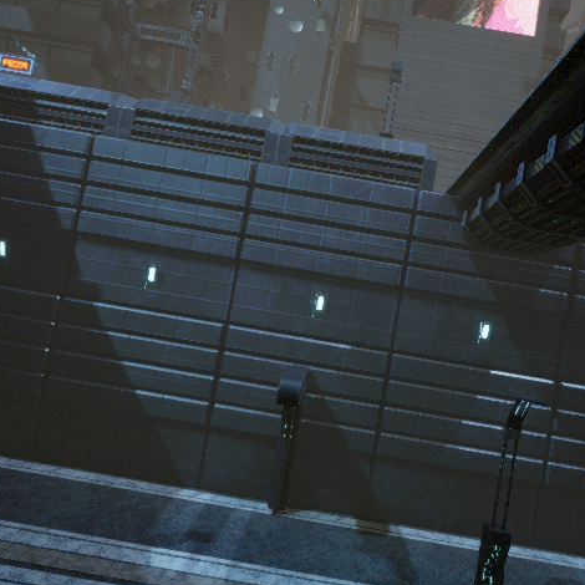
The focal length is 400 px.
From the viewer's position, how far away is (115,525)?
1139 centimetres

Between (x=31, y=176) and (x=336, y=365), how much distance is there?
43.1 feet

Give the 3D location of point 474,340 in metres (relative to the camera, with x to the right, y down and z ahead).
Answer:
(6.62, 1.75, 13.75)

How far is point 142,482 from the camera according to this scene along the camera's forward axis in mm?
14276

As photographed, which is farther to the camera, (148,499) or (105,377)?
(105,377)

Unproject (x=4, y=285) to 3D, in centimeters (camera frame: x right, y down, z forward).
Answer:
(-1049, -20, 1579)

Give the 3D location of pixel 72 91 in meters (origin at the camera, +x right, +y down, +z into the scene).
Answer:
(-8.32, -7.67, 16.57)

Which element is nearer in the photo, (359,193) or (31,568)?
(31,568)

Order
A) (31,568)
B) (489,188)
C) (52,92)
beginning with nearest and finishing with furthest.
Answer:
1. (31,568)
2. (489,188)
3. (52,92)

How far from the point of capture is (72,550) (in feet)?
33.3

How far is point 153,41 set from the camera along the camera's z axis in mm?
27502

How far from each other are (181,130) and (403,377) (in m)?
12.5

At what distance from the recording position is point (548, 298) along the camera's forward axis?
1342 centimetres

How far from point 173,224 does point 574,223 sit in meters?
12.7

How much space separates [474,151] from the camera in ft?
82.5

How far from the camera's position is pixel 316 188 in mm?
14545

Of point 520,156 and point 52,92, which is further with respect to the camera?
point 52,92

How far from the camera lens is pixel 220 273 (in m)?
14.8

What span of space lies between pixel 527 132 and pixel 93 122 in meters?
14.9

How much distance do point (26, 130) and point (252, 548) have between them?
53.2 ft

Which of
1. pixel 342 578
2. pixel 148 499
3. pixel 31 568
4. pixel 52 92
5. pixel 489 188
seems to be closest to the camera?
pixel 31 568

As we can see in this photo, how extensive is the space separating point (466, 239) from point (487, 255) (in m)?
0.95

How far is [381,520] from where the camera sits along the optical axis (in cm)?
1357
